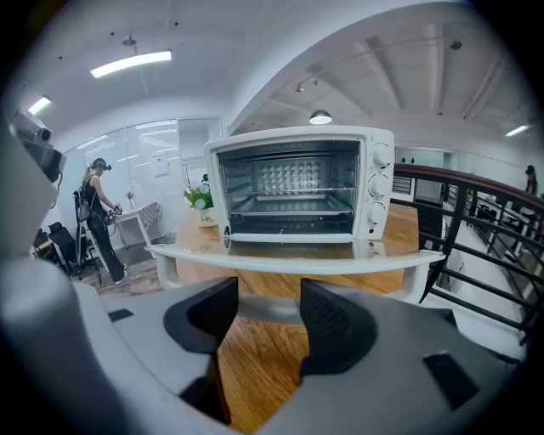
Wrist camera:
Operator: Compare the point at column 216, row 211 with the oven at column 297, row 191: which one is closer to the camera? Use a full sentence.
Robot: Weighing the point at column 216, row 211 against the oven at column 297, row 191 for camera distance, the nearer is the point at column 216, row 211.
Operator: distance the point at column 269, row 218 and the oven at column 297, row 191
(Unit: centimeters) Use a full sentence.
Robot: The point at column 269, row 218 and the oven at column 297, row 191 are 20.2 cm apart.
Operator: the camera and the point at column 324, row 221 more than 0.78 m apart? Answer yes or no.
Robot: no
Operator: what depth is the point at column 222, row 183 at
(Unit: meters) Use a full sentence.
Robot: In this image, the depth of the point at column 222, row 183 is roughly 0.303 m.
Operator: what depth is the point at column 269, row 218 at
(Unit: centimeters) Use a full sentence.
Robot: The depth of the point at column 269, row 218 is 35.7 cm.
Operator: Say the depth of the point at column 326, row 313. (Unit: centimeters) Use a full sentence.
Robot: Along the camera's viewing axis, the point at column 326, row 313 is 6.5 cm out.
